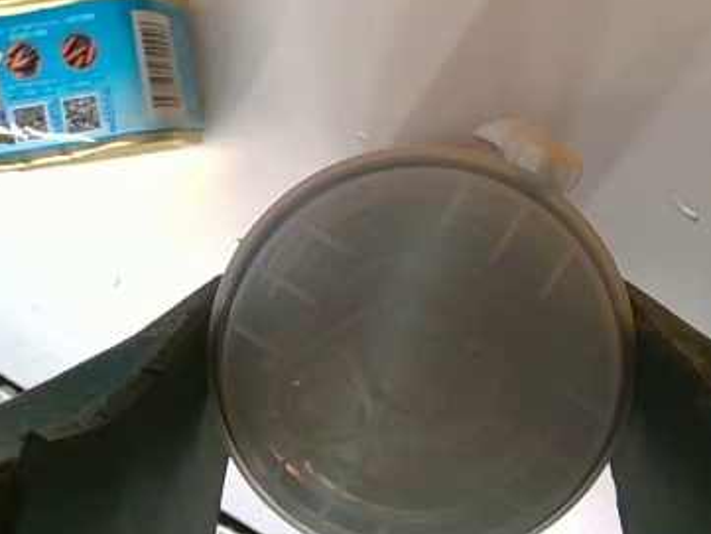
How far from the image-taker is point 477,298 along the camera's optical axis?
112 mm

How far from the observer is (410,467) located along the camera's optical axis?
11.7 cm

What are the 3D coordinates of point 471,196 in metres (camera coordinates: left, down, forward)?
(-0.017, -0.010, 0.110)

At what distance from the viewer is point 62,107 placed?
0.23 meters

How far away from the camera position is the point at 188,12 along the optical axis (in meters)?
0.27

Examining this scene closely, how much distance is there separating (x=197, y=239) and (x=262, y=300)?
6.75 inches

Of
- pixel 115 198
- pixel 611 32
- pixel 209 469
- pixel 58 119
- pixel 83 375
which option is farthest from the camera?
pixel 115 198

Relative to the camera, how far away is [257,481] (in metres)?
0.12

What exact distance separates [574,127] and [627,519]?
0.533 ft

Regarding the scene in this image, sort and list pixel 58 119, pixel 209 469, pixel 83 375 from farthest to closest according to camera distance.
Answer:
pixel 58 119, pixel 209 469, pixel 83 375

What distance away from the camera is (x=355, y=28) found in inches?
10.35

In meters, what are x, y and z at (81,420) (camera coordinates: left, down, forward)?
(0.029, 0.016, 0.085)

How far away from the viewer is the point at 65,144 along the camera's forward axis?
0.756 feet

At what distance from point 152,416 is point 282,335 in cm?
2.6

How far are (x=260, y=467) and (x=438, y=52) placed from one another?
180 millimetres

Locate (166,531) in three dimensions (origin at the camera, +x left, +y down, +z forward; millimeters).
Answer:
(23, 33, 102)

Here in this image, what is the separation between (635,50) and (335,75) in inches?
4.08

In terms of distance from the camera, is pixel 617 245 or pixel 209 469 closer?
pixel 209 469

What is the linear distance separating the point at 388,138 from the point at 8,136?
0.387ft

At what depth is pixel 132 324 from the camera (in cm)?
28.9

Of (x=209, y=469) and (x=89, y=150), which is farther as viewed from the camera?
(x=89, y=150)

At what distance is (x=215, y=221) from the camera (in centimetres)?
27.9

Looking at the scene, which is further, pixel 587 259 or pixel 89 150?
pixel 89 150
